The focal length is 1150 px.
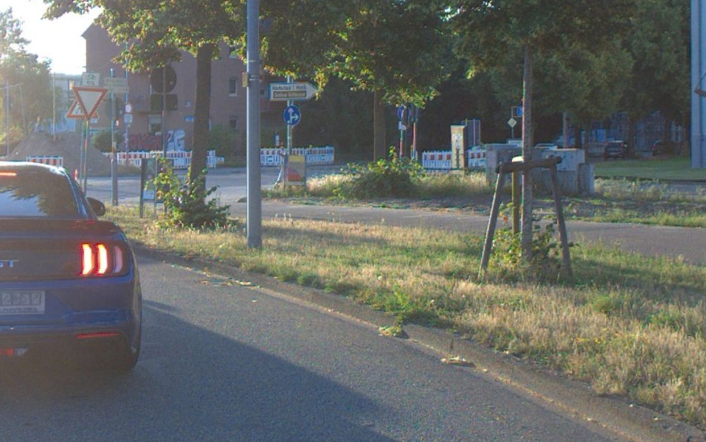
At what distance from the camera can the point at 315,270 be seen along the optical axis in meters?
12.2

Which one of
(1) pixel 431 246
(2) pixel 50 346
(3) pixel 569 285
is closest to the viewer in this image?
(2) pixel 50 346

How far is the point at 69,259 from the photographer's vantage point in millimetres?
6688

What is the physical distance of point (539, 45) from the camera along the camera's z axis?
12.2m

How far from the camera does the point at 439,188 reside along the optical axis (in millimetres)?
32141

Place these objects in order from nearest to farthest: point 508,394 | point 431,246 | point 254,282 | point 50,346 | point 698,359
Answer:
1. point 50,346
2. point 508,394
3. point 698,359
4. point 254,282
5. point 431,246

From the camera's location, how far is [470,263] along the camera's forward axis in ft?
43.4

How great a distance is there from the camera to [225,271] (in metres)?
14.0

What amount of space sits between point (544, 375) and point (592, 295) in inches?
129

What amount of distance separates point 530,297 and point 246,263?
4.23m

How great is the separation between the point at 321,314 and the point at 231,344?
1.92 metres

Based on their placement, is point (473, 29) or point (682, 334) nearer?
point (682, 334)

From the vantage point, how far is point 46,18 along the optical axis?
21.2 m

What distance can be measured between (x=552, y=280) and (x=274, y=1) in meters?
8.69

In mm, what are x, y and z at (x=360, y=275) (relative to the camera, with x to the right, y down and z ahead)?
(74, 543, 12168)

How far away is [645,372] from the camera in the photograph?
740 cm

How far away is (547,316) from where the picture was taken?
9.43 m

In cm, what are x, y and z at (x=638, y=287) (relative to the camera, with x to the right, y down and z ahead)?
(269, 60, 1126)

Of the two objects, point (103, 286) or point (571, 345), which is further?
point (571, 345)

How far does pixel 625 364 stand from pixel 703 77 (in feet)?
155

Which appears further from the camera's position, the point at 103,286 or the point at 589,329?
the point at 589,329

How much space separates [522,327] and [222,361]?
7.77 feet

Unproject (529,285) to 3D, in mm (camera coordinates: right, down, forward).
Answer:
(1694, 589, 11363)
